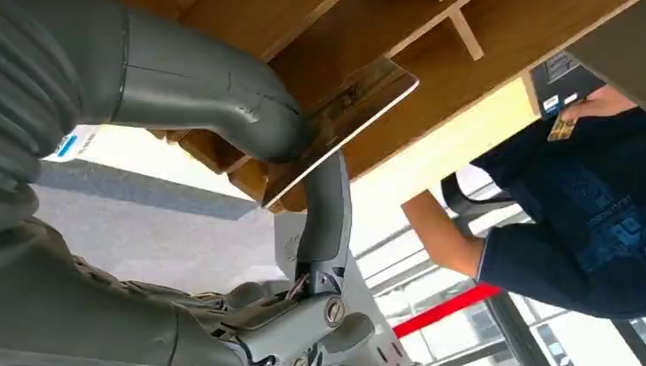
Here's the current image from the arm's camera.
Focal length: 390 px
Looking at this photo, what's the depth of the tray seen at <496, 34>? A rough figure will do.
14 centimeters.

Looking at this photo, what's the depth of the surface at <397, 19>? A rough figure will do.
13 centimeters.

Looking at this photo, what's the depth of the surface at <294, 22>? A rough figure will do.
12 centimeters.

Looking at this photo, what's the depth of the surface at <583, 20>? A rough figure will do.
12 centimeters.

